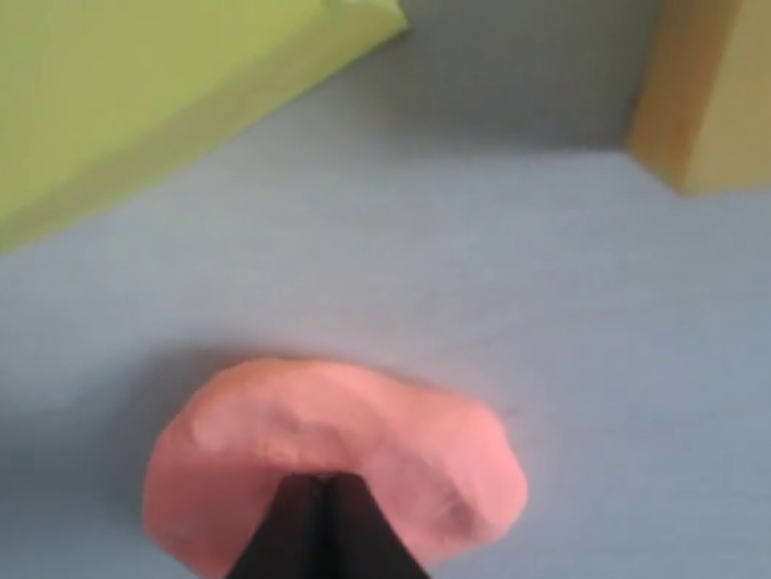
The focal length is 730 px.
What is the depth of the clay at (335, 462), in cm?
13.0
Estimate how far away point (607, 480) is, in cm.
13.1
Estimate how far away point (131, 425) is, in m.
0.147
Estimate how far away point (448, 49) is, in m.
0.115
